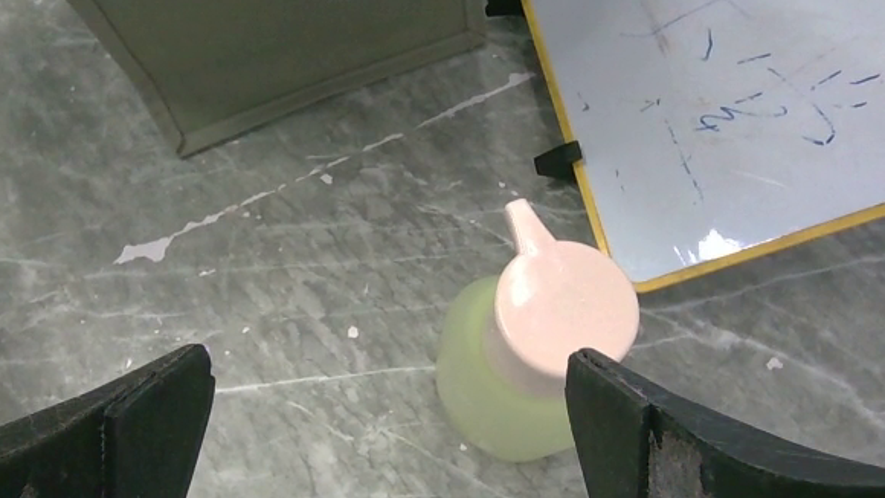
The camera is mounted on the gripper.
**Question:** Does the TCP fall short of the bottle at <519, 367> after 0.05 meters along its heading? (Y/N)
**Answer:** N

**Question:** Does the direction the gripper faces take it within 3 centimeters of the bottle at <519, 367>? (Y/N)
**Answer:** N

